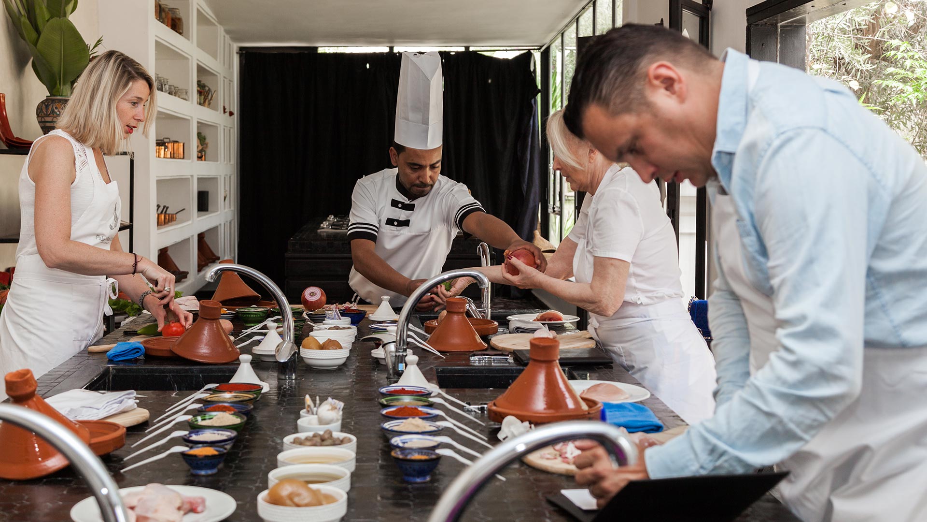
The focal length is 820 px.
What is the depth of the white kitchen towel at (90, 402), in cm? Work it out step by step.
Endpoints: (45, 401), (136, 401)
Real size ≈ 19.0 cm
Size in the image = 136 - 45 = 91 px
Depth = focal length × real size / size in the image = 820 × 19.0 / 91 = 171.2 cm
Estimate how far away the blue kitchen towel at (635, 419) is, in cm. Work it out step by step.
Endpoints: (600, 418), (658, 418)
Real size ≈ 11.5 cm
Size in the image = 658 - 600 = 58 px
Depth = focal length × real size / size in the image = 820 × 11.5 / 58 = 162.6 cm
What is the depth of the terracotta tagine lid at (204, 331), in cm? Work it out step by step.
Endpoints: (171, 349), (238, 349)
Real size ≈ 18.6 cm
Size in the image = 238 - 171 = 67 px
Depth = focal length × real size / size in the image = 820 × 18.6 / 67 = 227.6 cm
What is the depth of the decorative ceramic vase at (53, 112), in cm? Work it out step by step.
Endpoints: (62, 96), (44, 134)
Real size ≈ 19.8 cm
Size in the image = √((62 - 44)² + (134 - 96)²) = 42 px
Depth = focal length × real size / size in the image = 820 × 19.8 / 42 = 386.6 cm
